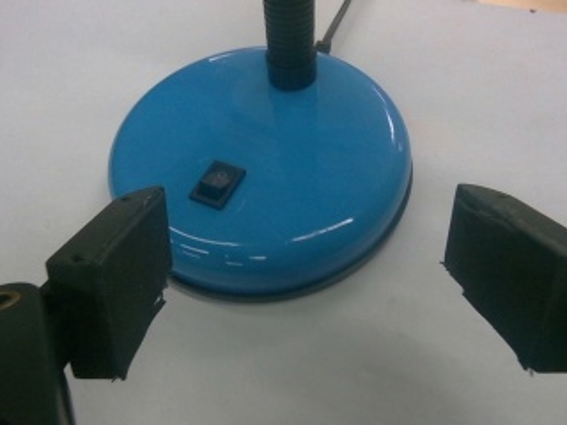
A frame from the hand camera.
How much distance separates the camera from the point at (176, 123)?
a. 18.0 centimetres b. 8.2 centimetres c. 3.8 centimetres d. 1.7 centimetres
a
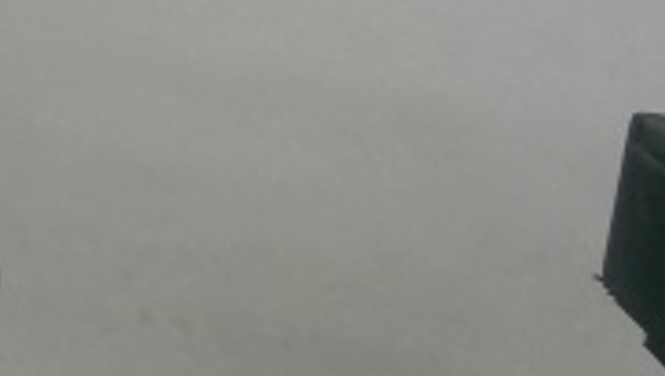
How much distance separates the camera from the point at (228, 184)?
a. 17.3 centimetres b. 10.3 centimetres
a
